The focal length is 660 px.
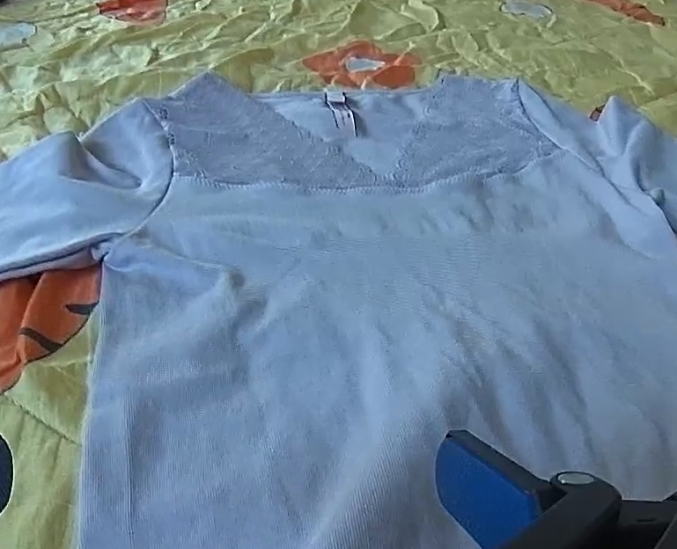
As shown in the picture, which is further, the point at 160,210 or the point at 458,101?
the point at 458,101

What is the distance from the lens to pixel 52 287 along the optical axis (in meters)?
0.288

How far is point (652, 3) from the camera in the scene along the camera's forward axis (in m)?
0.737

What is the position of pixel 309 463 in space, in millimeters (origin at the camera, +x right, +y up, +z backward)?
(-9, -65, -222)

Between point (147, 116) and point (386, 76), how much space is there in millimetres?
185

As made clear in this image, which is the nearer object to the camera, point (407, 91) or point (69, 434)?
point (69, 434)

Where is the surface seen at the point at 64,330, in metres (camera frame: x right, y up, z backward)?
(-0.119, -0.025, -0.271)

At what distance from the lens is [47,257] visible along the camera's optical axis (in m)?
0.294

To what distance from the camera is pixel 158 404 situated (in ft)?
0.785

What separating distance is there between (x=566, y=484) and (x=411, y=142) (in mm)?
320

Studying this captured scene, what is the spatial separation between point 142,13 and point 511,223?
49.5cm

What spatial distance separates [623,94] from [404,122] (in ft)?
0.684

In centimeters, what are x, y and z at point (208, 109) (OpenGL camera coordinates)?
(-8.5, 11.0, -42.4)

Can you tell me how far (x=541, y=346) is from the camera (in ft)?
0.853

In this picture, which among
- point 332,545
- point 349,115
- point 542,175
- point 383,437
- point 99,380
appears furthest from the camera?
point 349,115

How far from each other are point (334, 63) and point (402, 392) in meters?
0.351

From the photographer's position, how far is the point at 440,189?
0.358 m

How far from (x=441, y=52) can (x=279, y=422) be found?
1.347 ft

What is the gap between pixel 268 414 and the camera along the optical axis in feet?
0.780

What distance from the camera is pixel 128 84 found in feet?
1.540

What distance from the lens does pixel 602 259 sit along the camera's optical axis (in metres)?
0.313

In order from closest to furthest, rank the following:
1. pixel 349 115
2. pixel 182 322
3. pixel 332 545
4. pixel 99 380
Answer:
pixel 332 545, pixel 99 380, pixel 182 322, pixel 349 115

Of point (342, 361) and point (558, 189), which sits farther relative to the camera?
point (558, 189)
